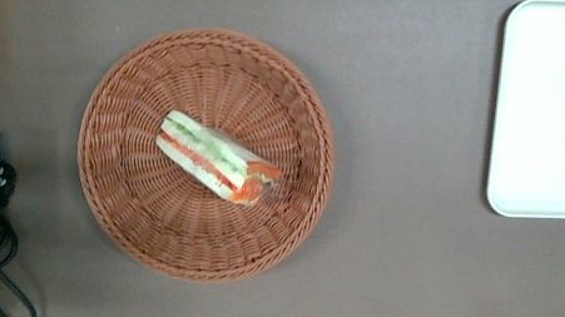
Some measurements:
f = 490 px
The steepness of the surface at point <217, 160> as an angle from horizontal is 41°.
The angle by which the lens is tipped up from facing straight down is 10°.
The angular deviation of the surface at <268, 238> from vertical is 41°.
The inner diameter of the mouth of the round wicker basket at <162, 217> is 28 cm.
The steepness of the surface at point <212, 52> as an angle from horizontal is 61°.
